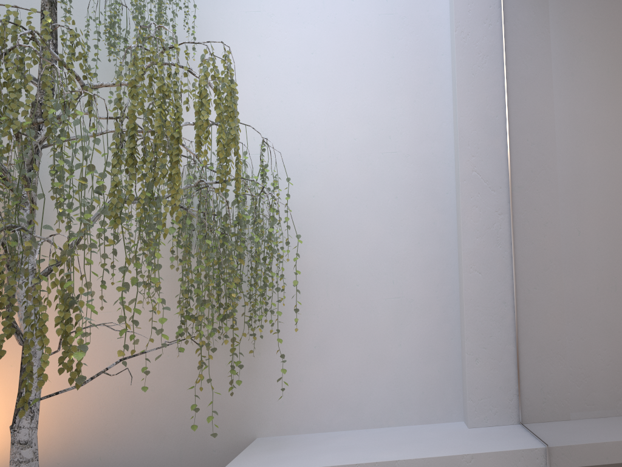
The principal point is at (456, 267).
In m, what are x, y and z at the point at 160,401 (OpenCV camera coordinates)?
(-1.60, 0.73, 2.80)

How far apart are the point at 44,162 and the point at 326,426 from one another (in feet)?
7.14

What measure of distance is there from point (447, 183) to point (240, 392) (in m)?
1.67

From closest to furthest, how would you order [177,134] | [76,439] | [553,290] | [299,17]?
[177,134], [553,290], [76,439], [299,17]

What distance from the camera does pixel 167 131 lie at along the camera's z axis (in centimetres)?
177

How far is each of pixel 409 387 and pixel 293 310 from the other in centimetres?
81

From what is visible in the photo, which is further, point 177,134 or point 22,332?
point 22,332

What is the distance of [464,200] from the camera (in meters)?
2.92

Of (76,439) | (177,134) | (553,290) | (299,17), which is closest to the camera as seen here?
(177,134)

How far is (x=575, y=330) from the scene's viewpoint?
1.95 metres

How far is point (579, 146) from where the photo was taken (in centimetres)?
187

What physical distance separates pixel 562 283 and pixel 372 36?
6.76ft

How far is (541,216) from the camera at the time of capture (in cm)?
235

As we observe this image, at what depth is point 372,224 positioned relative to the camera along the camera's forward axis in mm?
3031

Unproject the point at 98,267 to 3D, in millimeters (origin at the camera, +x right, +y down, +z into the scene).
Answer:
(-1976, -1, 2829)

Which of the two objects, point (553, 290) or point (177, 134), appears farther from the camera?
point (553, 290)

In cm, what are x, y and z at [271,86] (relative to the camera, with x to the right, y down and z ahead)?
(-111, -108, 304)

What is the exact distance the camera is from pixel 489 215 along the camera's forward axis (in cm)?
293

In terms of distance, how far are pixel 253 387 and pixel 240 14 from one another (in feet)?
7.21

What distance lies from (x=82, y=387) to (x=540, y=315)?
8.13ft

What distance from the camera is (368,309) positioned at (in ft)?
9.79

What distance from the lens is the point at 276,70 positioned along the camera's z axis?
9.99 ft

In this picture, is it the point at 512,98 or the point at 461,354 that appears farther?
the point at 461,354
